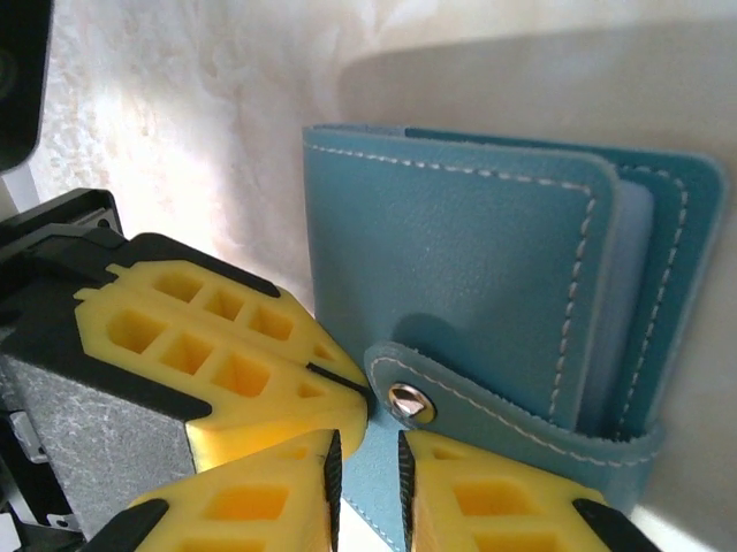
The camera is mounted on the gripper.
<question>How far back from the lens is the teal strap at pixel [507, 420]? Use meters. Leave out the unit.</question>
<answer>0.071</answer>
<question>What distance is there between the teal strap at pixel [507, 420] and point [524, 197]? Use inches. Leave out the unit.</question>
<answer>1.4</answer>
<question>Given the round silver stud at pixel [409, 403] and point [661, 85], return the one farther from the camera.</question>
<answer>round silver stud at pixel [409, 403]</answer>
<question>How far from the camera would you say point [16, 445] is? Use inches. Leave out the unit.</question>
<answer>3.7</answer>
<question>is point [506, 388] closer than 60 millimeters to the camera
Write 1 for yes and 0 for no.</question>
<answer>0</answer>
